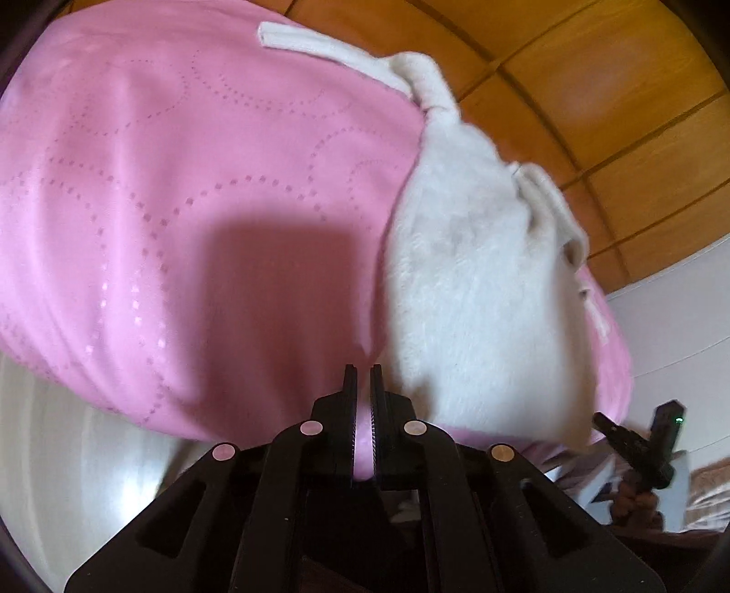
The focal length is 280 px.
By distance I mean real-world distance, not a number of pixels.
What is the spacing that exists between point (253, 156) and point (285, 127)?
4.6 cm

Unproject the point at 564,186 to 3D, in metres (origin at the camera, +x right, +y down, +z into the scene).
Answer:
(0.537, -0.311, 0.551)

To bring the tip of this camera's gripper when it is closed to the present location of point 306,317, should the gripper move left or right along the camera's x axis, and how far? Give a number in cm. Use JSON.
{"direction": "left", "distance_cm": 2.6}

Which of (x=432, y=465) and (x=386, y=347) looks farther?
(x=386, y=347)

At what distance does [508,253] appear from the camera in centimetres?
21.1

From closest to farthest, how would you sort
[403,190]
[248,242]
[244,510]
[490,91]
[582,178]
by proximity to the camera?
[244,510], [248,242], [403,190], [490,91], [582,178]

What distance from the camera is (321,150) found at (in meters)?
0.179

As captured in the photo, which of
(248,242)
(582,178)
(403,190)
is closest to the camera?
(248,242)

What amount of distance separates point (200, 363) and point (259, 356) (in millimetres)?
26

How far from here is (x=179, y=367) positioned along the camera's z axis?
0.305ft

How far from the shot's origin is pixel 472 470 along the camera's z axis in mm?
64

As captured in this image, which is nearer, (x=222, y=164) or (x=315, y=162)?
(x=222, y=164)

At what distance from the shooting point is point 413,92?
0.314 m

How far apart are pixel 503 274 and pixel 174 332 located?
21.9 centimetres

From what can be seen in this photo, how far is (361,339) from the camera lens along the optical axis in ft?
0.472

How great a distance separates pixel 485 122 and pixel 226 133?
565mm

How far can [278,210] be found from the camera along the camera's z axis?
142 millimetres

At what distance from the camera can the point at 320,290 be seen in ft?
0.463

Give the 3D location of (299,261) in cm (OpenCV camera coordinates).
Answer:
(-3.2, -2.2, 14.0)

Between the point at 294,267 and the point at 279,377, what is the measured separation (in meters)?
0.055

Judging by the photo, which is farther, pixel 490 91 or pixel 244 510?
pixel 490 91

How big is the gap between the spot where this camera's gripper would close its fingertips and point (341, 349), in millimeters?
17

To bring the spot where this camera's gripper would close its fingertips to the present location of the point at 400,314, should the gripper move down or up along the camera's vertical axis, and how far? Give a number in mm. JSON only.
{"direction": "up", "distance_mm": 29}

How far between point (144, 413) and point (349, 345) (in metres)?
0.101

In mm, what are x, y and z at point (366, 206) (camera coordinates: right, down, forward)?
(3, -66, 181)

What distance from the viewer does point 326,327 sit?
0.136m

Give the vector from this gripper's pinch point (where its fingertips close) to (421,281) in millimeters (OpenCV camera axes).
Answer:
(36, -48, 32)
